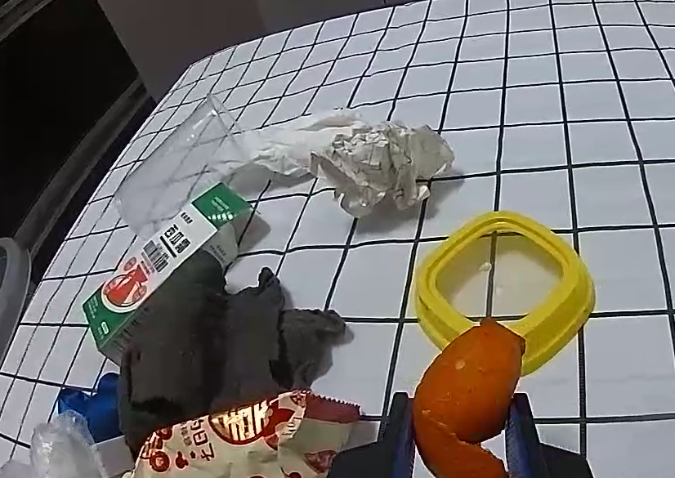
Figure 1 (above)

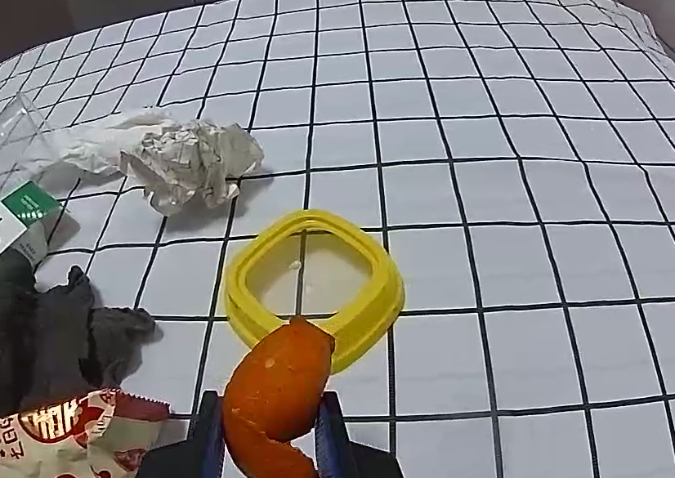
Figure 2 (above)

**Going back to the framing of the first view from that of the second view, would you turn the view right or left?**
left

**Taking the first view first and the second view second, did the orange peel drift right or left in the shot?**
left

